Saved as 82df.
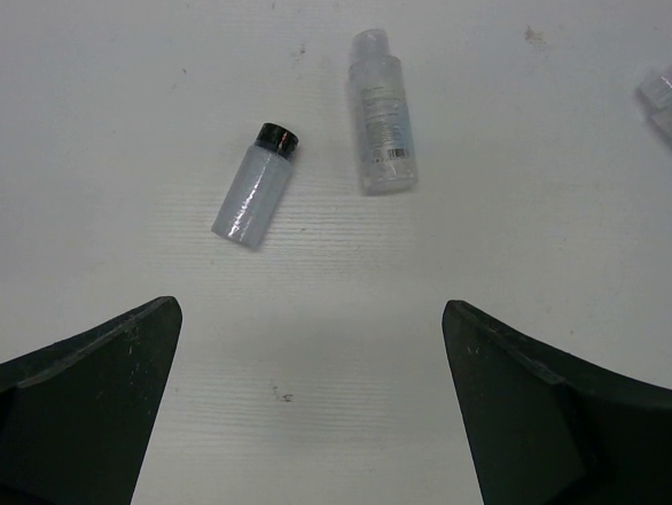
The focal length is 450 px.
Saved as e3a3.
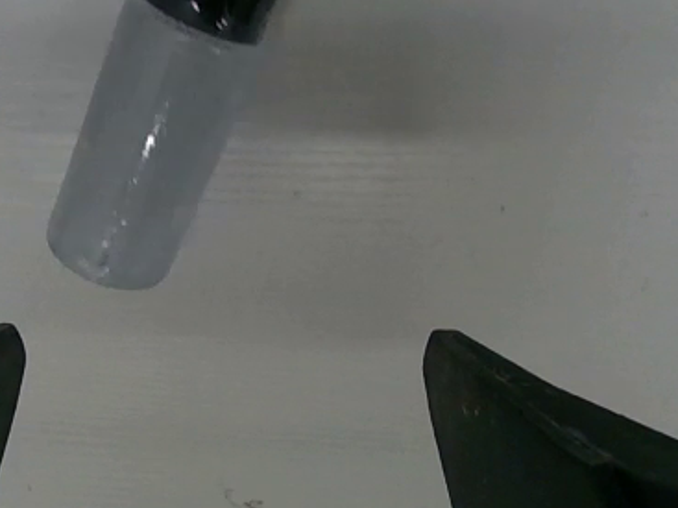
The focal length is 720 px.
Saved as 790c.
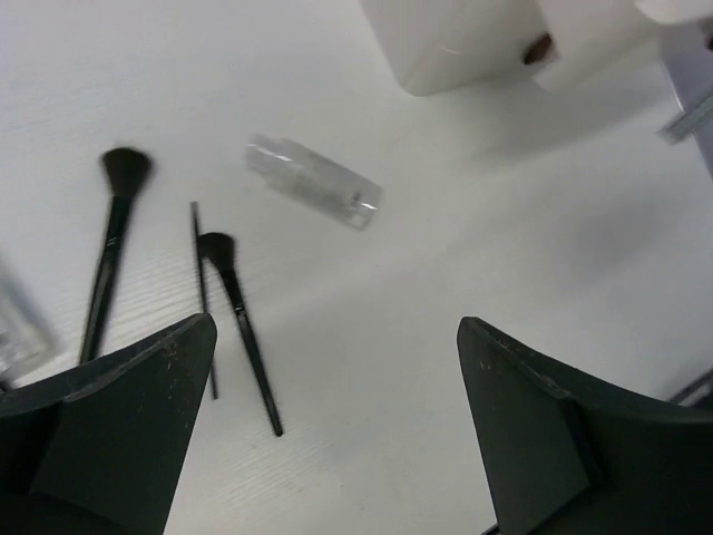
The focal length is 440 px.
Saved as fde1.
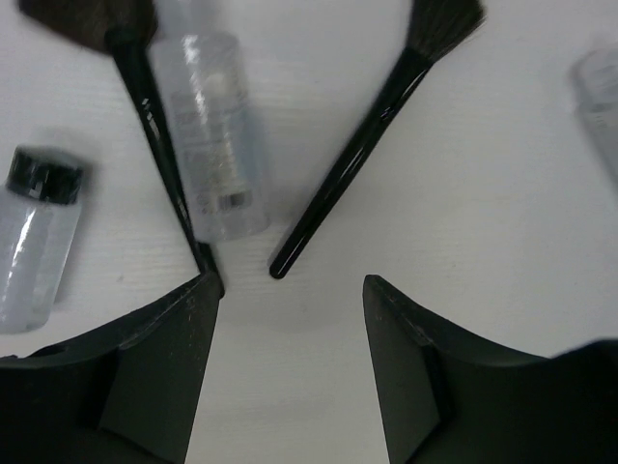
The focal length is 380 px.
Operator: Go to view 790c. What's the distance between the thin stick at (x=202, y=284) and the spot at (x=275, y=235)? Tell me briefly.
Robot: Roughly 7.3 cm in a straight line.
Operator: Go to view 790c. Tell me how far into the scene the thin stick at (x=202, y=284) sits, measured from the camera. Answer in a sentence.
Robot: I'd estimate 35.4 cm.
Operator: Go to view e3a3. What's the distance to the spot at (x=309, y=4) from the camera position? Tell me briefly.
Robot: Around 18.4 cm.
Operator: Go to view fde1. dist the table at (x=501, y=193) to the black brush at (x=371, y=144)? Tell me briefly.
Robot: Close to 9.9 cm.
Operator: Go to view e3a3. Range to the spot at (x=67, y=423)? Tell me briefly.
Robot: Roughly 24.3 cm from the viewpoint.
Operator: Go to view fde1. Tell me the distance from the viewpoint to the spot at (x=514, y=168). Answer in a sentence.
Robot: Its depth is about 24.1 cm.
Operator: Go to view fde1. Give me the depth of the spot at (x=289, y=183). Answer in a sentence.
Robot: It's roughly 21.8 cm from the lens.
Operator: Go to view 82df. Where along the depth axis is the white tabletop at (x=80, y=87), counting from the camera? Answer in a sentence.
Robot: The camera is 34.5 cm from the white tabletop at (x=80, y=87).
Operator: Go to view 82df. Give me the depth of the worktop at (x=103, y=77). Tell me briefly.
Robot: Somewhere near 34.7 cm.
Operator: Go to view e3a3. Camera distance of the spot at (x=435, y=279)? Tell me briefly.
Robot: Depth: 22.6 cm.
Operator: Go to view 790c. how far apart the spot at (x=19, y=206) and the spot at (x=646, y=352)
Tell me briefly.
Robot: ~61.2 cm
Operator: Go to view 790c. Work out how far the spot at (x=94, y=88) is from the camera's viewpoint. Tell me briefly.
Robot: Roughly 34.8 cm.
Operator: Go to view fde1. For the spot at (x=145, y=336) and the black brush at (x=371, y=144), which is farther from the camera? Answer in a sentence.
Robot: The black brush at (x=371, y=144) is deeper.
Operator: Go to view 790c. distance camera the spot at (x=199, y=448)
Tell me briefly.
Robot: Around 34.0 cm.
